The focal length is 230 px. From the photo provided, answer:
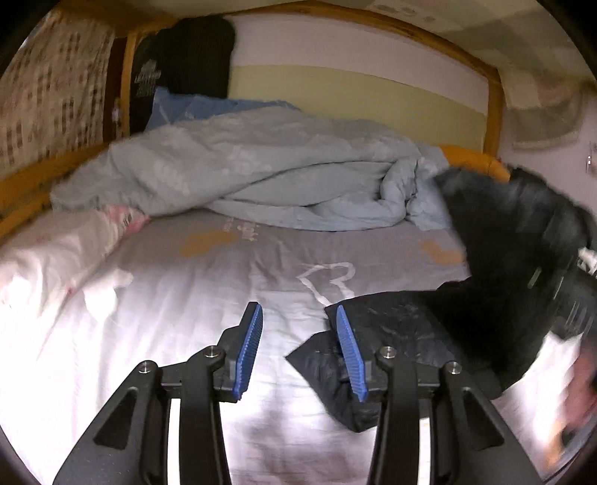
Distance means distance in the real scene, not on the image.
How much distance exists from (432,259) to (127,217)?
786mm

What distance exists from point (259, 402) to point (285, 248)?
13.47 inches

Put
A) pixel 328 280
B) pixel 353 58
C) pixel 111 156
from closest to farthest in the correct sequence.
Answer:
pixel 328 280, pixel 111 156, pixel 353 58

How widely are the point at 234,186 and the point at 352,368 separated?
0.563 metres

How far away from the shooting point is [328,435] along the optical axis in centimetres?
17.6

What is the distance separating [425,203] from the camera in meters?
0.657

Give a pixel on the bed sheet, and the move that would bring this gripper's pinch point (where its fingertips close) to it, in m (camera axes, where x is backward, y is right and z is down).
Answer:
(157, 328), offset (-0.138, -0.198, 0.077)

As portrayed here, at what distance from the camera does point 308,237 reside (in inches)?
21.75

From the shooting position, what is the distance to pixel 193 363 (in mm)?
68

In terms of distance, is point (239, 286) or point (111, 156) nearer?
point (239, 286)

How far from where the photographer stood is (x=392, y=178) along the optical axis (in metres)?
0.647

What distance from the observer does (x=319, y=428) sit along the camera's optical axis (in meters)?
0.184

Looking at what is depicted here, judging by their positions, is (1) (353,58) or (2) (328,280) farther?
(1) (353,58)

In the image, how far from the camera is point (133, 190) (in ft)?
1.736

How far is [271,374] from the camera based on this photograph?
9.47 inches

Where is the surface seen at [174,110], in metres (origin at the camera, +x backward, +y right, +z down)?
(-0.737, -0.521, -0.587)

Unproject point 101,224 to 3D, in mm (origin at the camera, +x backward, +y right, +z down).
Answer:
(-408, -480, -61)

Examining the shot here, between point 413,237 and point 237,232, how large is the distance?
0.470 meters
